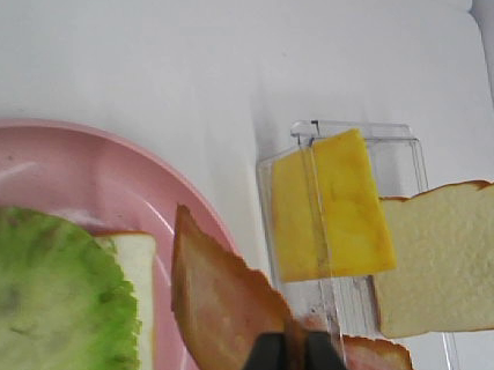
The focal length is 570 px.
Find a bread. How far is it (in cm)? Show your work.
Location: (477, 243)
Opposite edges: (461, 183), (475, 330)
Apparent size = √((475 − 461)² + (330 − 183)²) = 148 px
Actual size ≈ 10.0 cm
Depth = focal length × actual size / apparent size = 570 × 10.0 / 148 = 38.5 cm
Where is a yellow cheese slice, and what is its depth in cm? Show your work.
Location: (330, 228)
Opposite edges: (310, 149), (340, 275)
Apparent size = √((340 − 310)² + (275 − 149)²) = 130 px
Actual size ≈ 7.5 cm
Depth = focal length × actual size / apparent size = 570 × 7.5 / 130 = 32.9 cm
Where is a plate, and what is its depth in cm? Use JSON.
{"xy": [80, 174], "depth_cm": 26.7}
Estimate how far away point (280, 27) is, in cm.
41.1
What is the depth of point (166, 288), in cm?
29.2
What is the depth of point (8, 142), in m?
0.237
